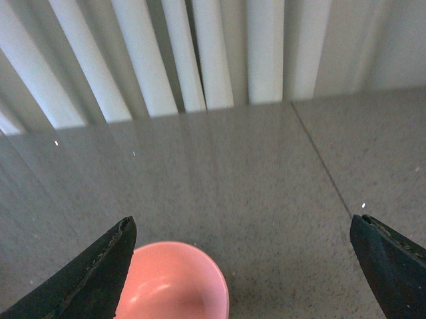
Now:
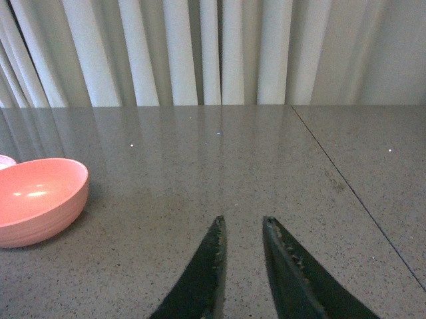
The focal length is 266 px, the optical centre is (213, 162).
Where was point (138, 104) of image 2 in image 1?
[108, 121]
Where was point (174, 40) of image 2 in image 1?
[134, 43]
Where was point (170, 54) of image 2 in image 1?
[133, 60]
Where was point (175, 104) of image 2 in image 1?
[151, 114]
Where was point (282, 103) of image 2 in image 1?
[280, 99]
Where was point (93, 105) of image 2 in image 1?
[55, 128]
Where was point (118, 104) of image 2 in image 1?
[83, 124]
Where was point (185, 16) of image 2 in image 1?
[142, 11]
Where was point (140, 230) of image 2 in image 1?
out of view
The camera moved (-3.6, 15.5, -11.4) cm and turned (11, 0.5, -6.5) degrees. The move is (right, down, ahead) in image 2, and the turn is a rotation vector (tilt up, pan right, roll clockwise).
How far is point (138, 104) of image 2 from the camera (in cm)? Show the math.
In image 1: (108, 121)
Lens distortion: small
Corrected for the turn = (108, 121) rotated by (-11, -0.5, 6.5) degrees = (109, 161)
Shift in y = 161 - 104 = 57 px
Pixels from centre = 161 - 162 = -1 px
Depth = (focal length * move down - pixels from centre * move ahead) / shift = (266 * 15.5 - (-1) * (-11.4)) / 57 = (4123 - 11.4) / 57 = 4111.6 / 57 = 72.1 cm
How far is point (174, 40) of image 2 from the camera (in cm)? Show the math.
In image 1: (134, 43)
Lens distortion: small
Corrected for the turn = (134, 43) rotated by (-11, -0.5, 6.5) degrees = (147, 92)
Shift in y = 92 - 40 = 52 px
Pixels from centre = 92 - 162 = -70 px
Depth = (focal length * move down - pixels from centre * move ahead) / shift = (266 * 15.5 - (-70) * (-11.4)) / 52 = (4123 - 798) / 52 = 3325 / 52 = 63.9 cm
